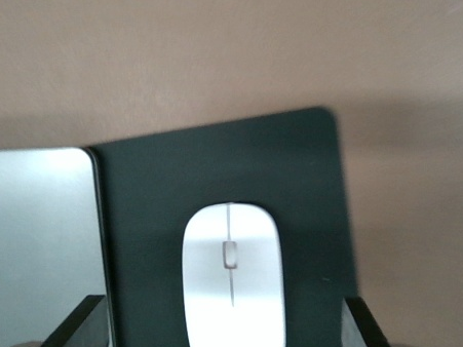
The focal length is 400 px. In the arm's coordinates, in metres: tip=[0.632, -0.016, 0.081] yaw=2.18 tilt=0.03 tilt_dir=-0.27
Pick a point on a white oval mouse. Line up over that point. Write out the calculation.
White oval mouse: pixel (231, 245)
Spot straight below the gripper: (235, 261)
Gap right in the image: about -0.002 m
Gap up in the image: about 0.010 m
Image right, in the arm's axes = (cos(yaw), sin(yaw)) = (cos(2.18), sin(2.18)) = (-0.572, 0.820)
Image up, in the arm's axes = (-sin(yaw), cos(yaw)) = (-0.820, -0.572)
Move = gap right * image right + gap up * image up = -0.002 * (-0.572, 0.820) + 0.010 * (-0.820, -0.572) = (-0.007, -0.007) m
Target = tip + move = (0.632, -0.016) + (-0.007, -0.007) = (0.625, -0.023) m
Distance to move = sqrt((-0.007)^2 + (-0.007)^2) = 0.010 m
Lined up already (within 0.02 m)? 0.010 < 0.02, so yes
